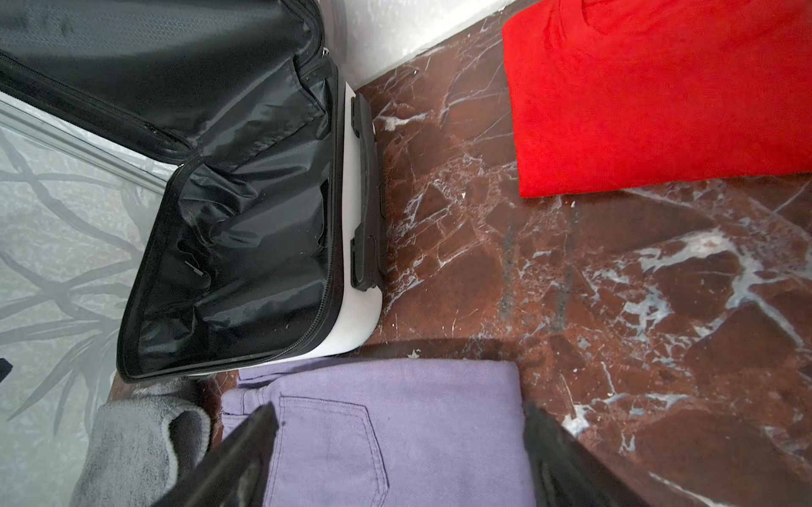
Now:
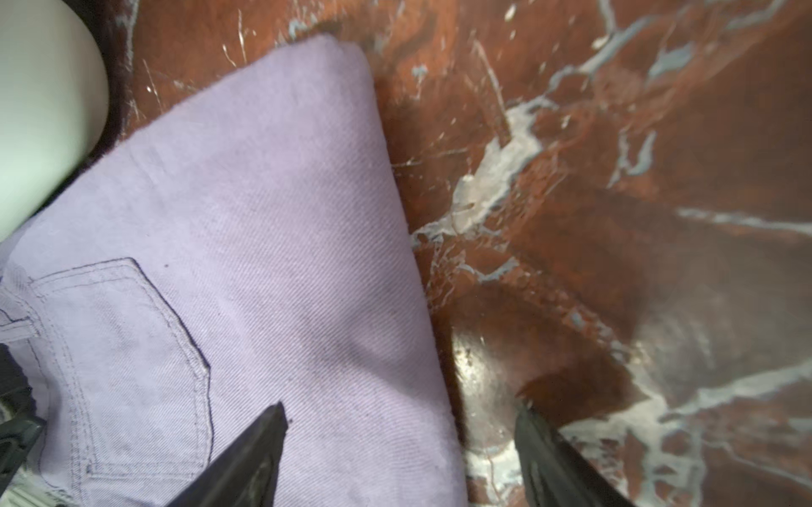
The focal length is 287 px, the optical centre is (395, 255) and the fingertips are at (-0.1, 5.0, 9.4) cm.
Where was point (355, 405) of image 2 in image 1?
out of view
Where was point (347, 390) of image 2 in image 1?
out of view
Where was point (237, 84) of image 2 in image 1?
[467, 364]
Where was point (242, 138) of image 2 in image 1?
[464, 383]
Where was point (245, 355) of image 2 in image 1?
[419, 485]
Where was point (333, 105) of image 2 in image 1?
[508, 386]
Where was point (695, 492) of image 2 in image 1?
out of view
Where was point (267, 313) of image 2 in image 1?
[441, 463]
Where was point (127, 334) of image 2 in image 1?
[333, 448]
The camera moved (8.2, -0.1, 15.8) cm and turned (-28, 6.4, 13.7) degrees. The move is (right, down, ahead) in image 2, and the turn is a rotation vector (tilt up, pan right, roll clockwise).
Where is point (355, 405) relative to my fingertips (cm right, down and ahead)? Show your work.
Same point in image 1: out of view, so can't triangulate
Depth by eye ~ 11.1 cm
Right of the camera ~ -1.5 cm
Down from the camera ~ 5.4 cm
Offset = (right, down, depth) - fingertips = (-1.5, 5.4, 11.1) - (-0.1, 5.0, 9.4) = (-1.4, 0.4, 1.7) cm
If I closed now, would that point be between the fingertips? maybe
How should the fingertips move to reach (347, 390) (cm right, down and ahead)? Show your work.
Same point in image 1: out of view, so can't triangulate
Depth by eye ~ 11.1 cm
Right of the camera ~ -1.9 cm
Down from the camera ~ 4.9 cm
Offset = (right, down, depth) - fingertips = (-1.9, 4.9, 11.1) - (-0.1, 5.0, 9.4) = (-1.8, -0.1, 1.7) cm
If I closed now, would that point be between the fingertips? no
